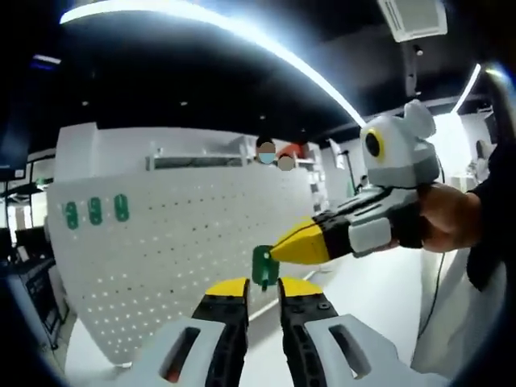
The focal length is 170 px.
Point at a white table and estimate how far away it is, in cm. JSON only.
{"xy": [363, 298], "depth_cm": 31.5}
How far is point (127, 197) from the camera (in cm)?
22.1
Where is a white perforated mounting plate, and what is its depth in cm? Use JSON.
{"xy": [161, 259], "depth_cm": 24.8}
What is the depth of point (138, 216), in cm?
23.1
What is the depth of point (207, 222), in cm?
32.0
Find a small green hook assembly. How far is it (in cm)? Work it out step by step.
Pixel: (262, 267)
Edges: (251, 268), (279, 268)
Size in pixels = 279 - 251 = 28 px
Actual size ≈ 2.4 cm
Distance from the camera = focal length × actual size / size in pixels = 170 × 2.4 / 28 = 14.6 cm
